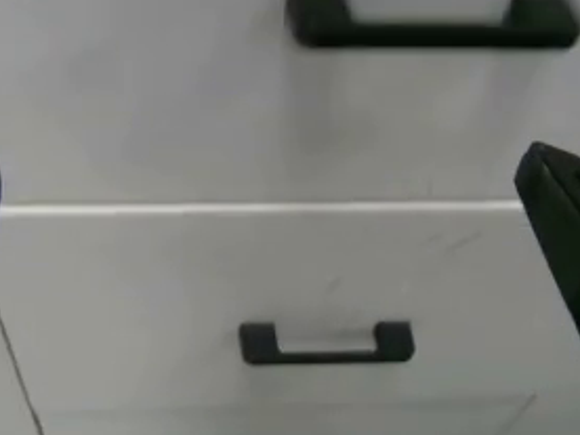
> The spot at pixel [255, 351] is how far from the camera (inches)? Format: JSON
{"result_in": 15.6}
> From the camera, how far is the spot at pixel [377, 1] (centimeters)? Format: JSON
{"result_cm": 24.9}
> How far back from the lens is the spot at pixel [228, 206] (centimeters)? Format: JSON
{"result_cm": 32.1}
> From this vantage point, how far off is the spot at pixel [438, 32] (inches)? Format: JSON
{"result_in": 9.8}
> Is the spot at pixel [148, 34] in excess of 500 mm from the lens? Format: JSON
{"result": false}
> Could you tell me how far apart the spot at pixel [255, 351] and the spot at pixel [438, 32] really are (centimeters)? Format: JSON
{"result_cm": 21.8}
